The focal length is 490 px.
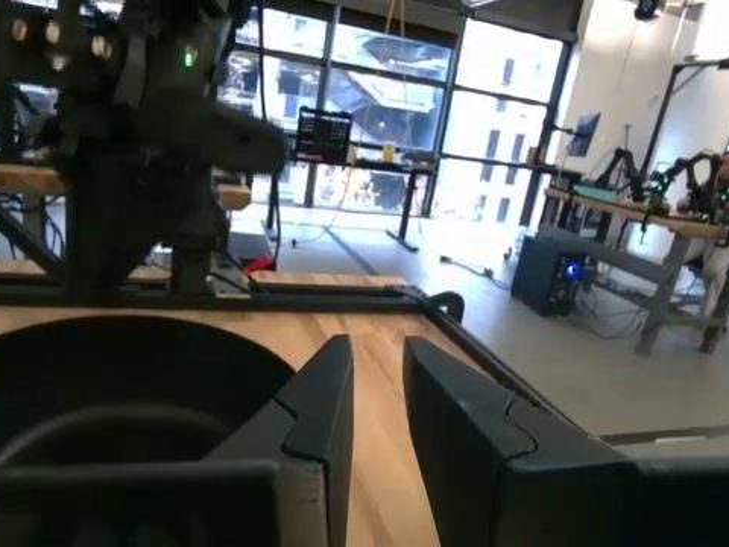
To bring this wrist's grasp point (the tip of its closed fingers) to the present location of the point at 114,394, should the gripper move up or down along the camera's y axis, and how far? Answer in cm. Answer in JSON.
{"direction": "down", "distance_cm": 5.1}

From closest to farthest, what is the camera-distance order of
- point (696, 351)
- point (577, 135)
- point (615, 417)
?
point (615, 417)
point (696, 351)
point (577, 135)

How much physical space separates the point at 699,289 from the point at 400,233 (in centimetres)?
246.3

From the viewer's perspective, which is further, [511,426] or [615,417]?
[615,417]

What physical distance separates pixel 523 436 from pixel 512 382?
22.18 inches

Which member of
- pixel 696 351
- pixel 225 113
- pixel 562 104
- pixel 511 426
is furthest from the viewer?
pixel 562 104

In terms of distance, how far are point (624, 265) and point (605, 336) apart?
19.90 inches

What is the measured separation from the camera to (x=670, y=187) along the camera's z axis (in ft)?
11.70

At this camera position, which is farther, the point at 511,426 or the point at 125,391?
the point at 125,391

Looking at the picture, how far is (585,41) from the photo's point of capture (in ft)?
15.19

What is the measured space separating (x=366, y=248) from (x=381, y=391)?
386.8 centimetres

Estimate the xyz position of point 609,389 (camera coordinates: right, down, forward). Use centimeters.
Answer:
(131.7, 62.5, 270.7)

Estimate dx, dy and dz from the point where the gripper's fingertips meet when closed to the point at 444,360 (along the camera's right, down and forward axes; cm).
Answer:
(0.9, -0.2, -1.7)

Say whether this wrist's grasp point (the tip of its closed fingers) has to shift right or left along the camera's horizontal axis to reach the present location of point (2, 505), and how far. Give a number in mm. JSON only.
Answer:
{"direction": "left", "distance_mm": 31}

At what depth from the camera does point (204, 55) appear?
0.885 ft

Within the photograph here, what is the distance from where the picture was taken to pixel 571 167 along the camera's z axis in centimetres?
440.2

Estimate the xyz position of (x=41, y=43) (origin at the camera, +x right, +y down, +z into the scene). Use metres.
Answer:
(-0.140, -0.100, 0.206)

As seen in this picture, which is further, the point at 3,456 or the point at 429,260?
the point at 429,260

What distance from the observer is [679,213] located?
336.9 cm

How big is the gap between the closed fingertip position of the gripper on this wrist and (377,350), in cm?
54.5

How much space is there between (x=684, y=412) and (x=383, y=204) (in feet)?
10.20

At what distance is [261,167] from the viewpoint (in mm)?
235

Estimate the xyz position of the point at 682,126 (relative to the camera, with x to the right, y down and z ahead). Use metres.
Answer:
(2.702, -1.246, 4.276)

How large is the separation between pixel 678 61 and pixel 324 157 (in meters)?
3.19

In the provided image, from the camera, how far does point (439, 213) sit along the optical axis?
16.873 feet

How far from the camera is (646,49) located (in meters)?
4.49

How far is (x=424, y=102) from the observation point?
484.1 cm
